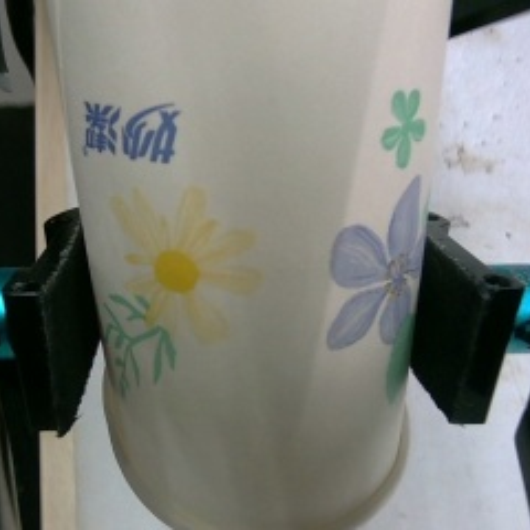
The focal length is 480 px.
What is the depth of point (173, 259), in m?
0.072
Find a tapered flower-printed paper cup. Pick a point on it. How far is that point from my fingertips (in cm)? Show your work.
Where the fingertips would meet: pixel (240, 292), depth ≈ 11.2 cm
Tapered flower-printed paper cup: pixel (252, 104), depth ≈ 6.1 cm
Forward = object depth - fingertip depth = 6.1 - 11.2 = -5.1 cm
Right of the fingertips ≈ -0.2 cm
Down from the fingertips ≈ -2.7 cm
Total distance = sqrt(forward^2 + right^2 + down^2) = sqrt((-5.1)^2 + (-0.2)^2 + (-2.7)^2) = 5.8 cm
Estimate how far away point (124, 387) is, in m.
0.089
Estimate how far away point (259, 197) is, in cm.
6.6
